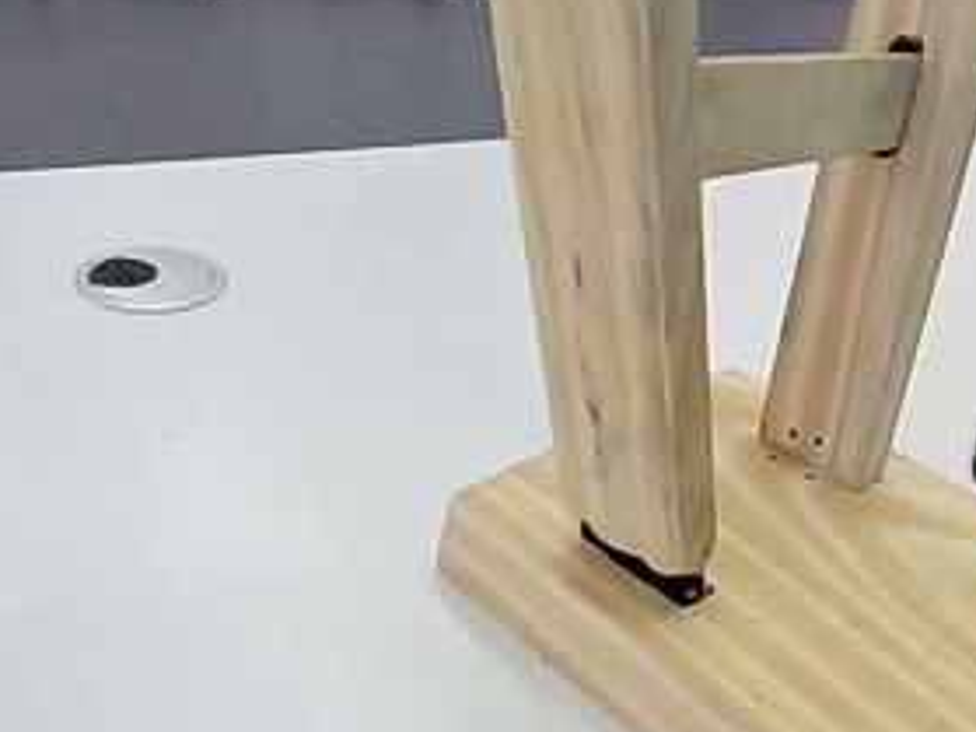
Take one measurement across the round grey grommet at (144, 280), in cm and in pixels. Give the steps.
Physical size ~ 5.9 cm
Opposite edges: (75, 280), (225, 280)
Size in the image = 225 - 75 = 150 px
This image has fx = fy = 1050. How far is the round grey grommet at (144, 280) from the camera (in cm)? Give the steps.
Depth = focal length * physical size / size in the image = 1050 * 5.9 / 150 = 41.3 cm
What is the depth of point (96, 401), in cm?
35.3
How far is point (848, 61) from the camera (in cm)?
23.6
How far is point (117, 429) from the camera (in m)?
0.343
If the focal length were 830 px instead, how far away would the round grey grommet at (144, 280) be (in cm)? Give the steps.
Depth = focal length * physical size / size in the image = 830 * 5.9 / 150 = 32.6 cm
